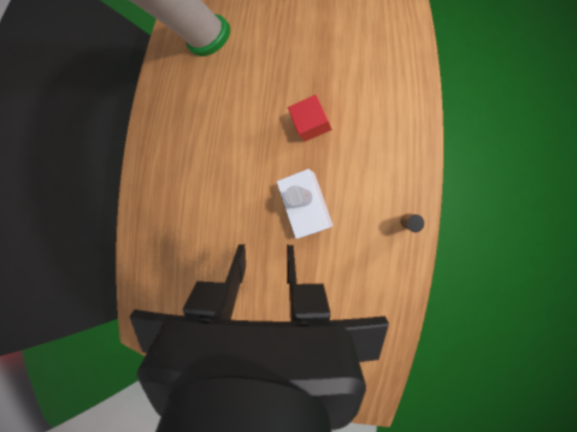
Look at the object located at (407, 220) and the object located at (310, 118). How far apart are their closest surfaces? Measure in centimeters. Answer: 15.4
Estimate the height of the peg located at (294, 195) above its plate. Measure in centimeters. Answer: 4.7
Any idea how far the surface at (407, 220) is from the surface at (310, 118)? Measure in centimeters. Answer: 17.6
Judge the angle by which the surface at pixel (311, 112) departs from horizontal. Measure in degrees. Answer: 0
